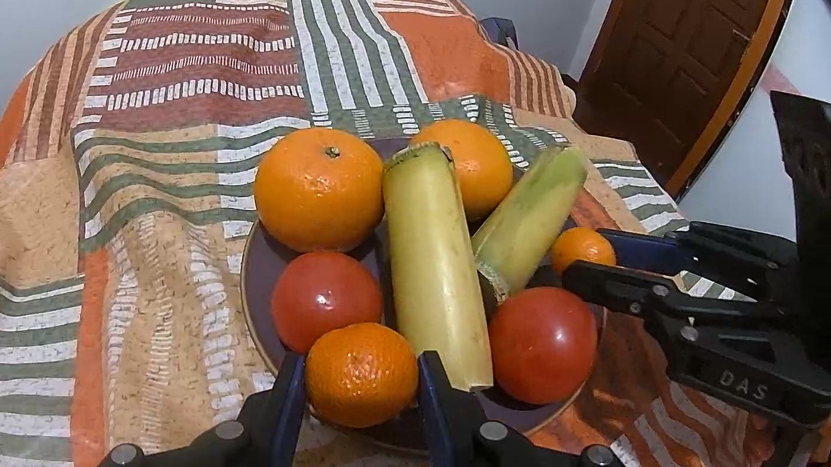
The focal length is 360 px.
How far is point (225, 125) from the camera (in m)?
0.244
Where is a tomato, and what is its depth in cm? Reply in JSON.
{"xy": [541, 332], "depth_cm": 12.3}
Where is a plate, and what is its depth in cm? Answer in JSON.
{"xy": [266, 260], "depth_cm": 17.8}
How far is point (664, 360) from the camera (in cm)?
16.2
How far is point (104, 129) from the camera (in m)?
0.201
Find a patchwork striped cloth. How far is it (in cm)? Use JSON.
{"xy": [84, 324], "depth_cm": 16.1}
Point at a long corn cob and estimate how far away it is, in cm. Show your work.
Pixel: (437, 292)
Opposite edges: (392, 276), (473, 261)
Size in the image = √((473 − 392)² + (276 − 261)²) = 82 px
Actual size ≈ 3.3 cm
Depth = focal length × actual size / size in the image = 360 × 3.3 / 82 = 14.5 cm
